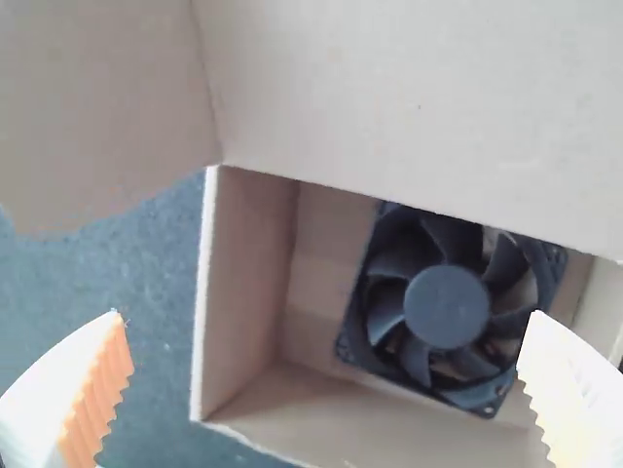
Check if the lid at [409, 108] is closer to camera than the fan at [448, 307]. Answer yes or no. Yes.
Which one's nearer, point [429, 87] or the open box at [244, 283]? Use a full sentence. For point [429, 87] versus the open box at [244, 283], closer to the camera is point [429, 87].
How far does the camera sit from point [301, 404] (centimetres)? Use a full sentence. Measured from the camera, point [301, 404] is 27.4 centimetres away.
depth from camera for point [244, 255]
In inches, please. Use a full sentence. Along the camera's viewing axis, point [244, 255] is 9.6 inches out.
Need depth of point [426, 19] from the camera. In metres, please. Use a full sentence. The camera is separated from point [426, 19] by 0.132 metres.
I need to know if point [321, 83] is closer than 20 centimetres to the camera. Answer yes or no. Yes.
